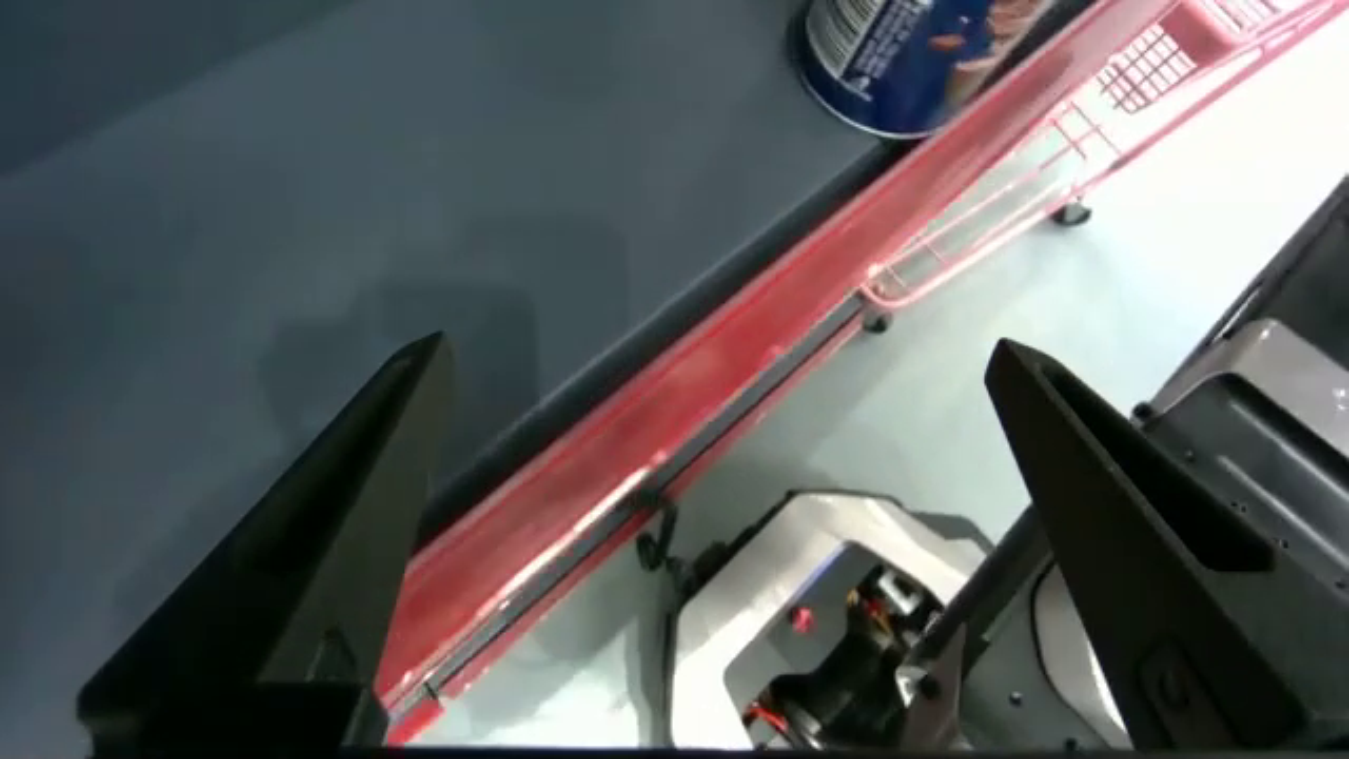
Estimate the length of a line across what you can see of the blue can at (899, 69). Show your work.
Actual span ~ 4.8 cm
Endpoints: (802, 69), (955, 69)
Span in the image = 955 - 802 = 153 px
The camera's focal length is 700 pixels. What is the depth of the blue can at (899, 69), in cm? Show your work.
Depth = focal length * actual span / span in the image = 700 * 4.8 / 153 = 22.0 cm
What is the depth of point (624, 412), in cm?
19.3
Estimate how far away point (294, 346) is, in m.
0.180
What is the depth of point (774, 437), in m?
1.198
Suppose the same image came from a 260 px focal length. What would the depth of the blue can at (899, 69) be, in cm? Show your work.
Depth = focal length * actual span / span in the image = 260 * 4.8 / 153 = 8.2 cm
